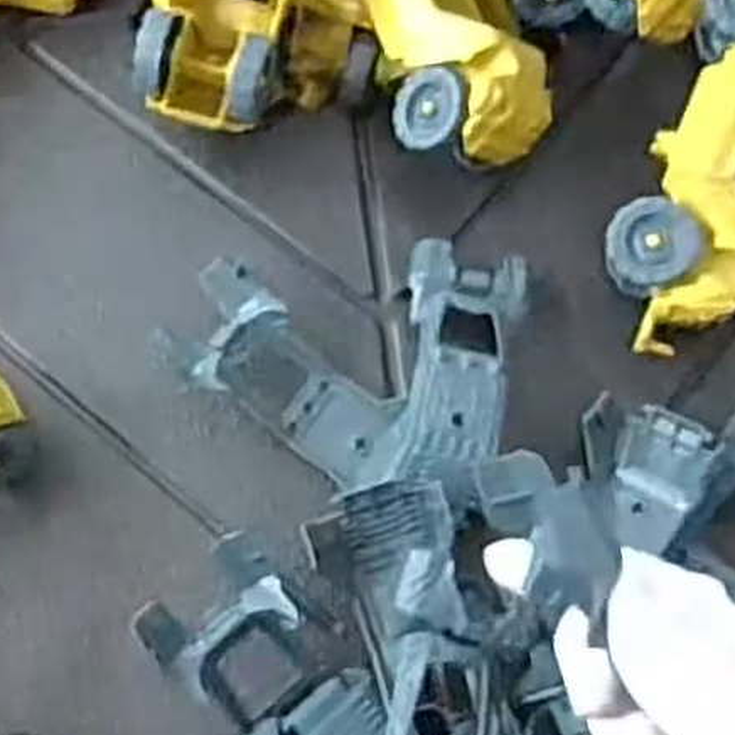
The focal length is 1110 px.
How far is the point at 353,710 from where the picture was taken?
0.43 metres

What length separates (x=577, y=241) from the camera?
0.55 meters

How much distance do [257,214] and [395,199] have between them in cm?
7.0

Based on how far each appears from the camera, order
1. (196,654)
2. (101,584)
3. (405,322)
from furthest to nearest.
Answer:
(405,322) → (101,584) → (196,654)

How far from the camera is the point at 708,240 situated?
494 mm

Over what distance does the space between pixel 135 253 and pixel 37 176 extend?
0.06 meters

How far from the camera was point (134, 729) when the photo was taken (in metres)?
0.46

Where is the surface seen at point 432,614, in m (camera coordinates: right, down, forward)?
(0.023, 0.092, 0.418)

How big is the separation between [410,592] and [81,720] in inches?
6.17

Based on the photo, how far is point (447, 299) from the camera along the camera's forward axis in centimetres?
51.8

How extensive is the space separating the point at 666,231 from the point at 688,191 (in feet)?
0.07

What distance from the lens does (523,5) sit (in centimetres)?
58.6

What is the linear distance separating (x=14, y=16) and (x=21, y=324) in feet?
0.60

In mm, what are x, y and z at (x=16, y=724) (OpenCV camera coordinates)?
(-149, 151, 455)

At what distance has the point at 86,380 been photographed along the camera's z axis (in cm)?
50.8

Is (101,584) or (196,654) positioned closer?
(196,654)

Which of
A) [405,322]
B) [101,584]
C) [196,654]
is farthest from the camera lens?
[405,322]

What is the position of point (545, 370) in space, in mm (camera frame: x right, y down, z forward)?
(83, 1, 539)

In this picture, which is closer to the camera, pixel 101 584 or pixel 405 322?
pixel 101 584

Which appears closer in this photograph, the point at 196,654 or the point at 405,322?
the point at 196,654

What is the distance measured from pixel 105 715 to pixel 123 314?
0.18 meters

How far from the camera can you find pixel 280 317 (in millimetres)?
494

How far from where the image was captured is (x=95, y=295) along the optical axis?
1.718 feet
